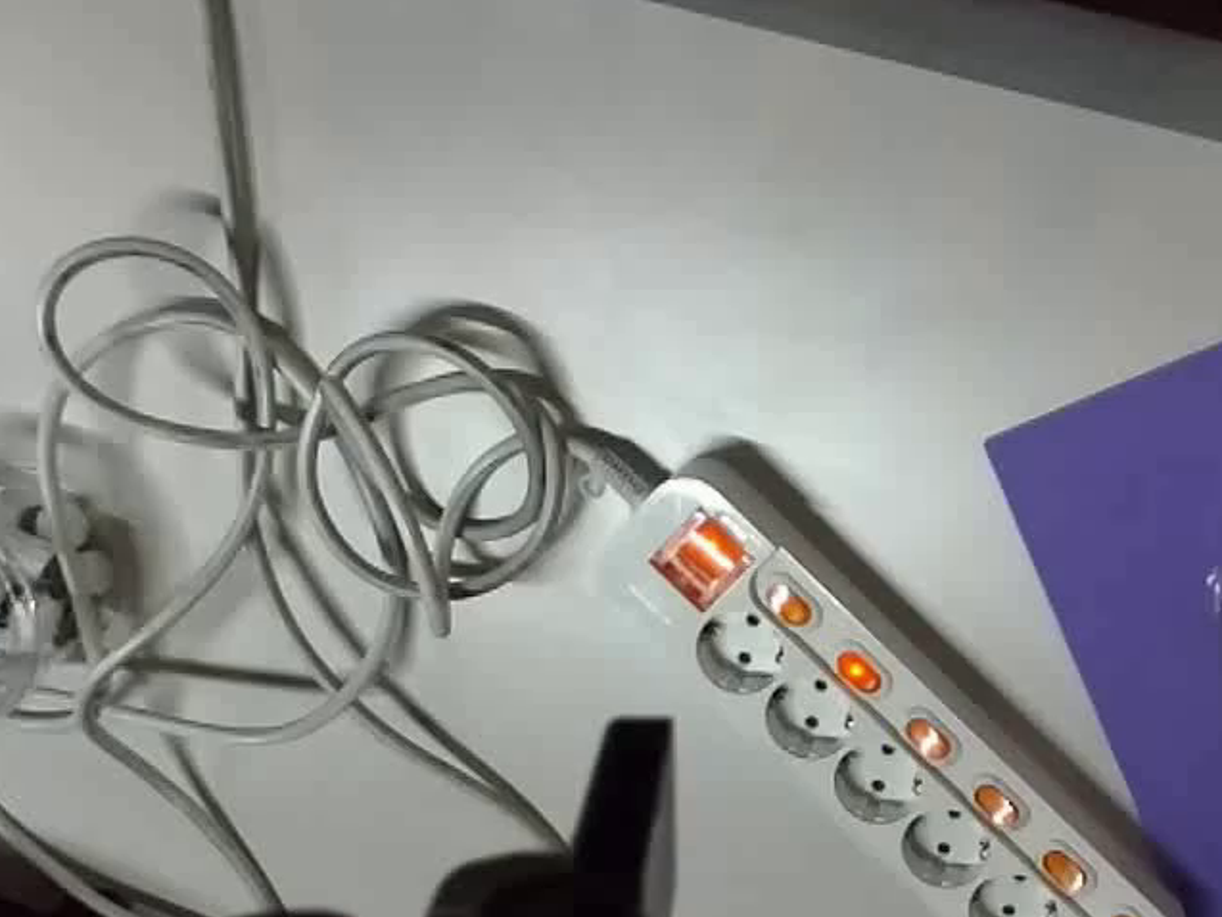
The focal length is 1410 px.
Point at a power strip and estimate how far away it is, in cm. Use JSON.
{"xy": [1031, 877], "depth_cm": 62.1}
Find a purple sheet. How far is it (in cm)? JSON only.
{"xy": [1142, 474], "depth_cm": 59.0}
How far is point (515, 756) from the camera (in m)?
0.697
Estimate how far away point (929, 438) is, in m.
0.603
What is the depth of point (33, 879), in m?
0.788
